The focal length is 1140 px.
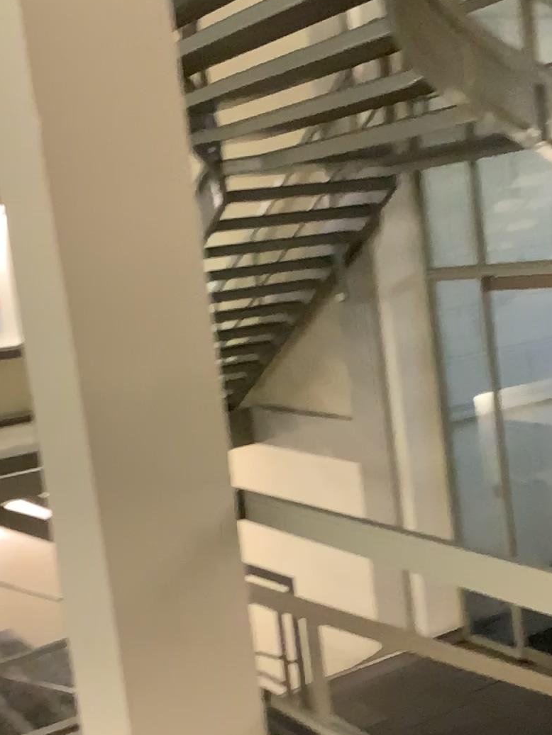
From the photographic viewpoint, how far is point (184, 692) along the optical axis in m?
2.89

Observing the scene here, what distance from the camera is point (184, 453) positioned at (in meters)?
2.86

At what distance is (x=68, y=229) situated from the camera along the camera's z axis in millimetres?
2685

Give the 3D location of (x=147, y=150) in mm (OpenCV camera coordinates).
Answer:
(-307, -524, 2783)

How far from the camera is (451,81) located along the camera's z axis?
484 cm

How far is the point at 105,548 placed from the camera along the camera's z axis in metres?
2.76

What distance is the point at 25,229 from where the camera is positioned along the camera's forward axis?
2.67 meters

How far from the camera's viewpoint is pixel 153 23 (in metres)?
2.80

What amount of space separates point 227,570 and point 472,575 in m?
1.01

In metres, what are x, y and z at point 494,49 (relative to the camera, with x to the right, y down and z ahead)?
(0.93, -1.36, 4.87)

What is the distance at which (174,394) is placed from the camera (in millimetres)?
2828

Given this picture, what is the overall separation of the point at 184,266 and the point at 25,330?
41 cm

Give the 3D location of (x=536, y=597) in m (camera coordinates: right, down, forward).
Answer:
(0.44, 0.38, 1.89)

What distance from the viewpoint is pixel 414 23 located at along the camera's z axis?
4792 millimetres
